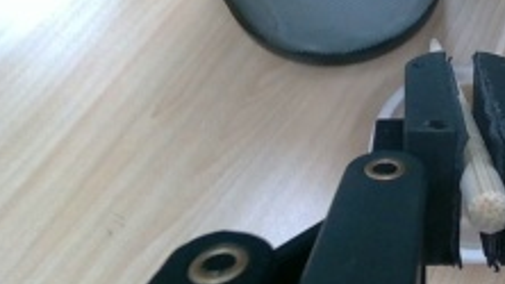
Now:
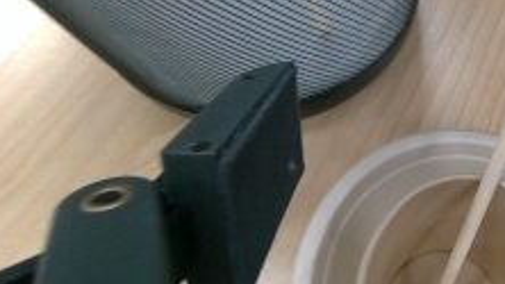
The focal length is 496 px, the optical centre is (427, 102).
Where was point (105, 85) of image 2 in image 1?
[233, 38]
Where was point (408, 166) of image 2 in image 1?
hidden
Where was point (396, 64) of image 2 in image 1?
[428, 27]
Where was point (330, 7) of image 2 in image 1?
out of view
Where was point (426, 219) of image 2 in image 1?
hidden
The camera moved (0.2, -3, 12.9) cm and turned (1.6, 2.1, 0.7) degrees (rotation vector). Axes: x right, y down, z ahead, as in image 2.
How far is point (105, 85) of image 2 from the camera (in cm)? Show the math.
In image 1: (233, 38)
Lens distortion: small
Corrected for the turn = (233, 38) rotated by (-1.6, -2.1, -0.7) degrees = (212, 54)
Parallax in x = 212 - 105 = 107 px
Pixels from centre = 212 - 427 = -215 px
Depth = (focal length * move right - pixels from centre * move ahead) / parallax = (496 * 0.2 - (-215) * 12.9) / 107 = (99.2 - (-2773.5)) / 107 = 2872.7 / 107 = 26.8 cm
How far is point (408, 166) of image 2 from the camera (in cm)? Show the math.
In image 1: hidden, so can't triangulate
Depth by eye: about 21.9 cm
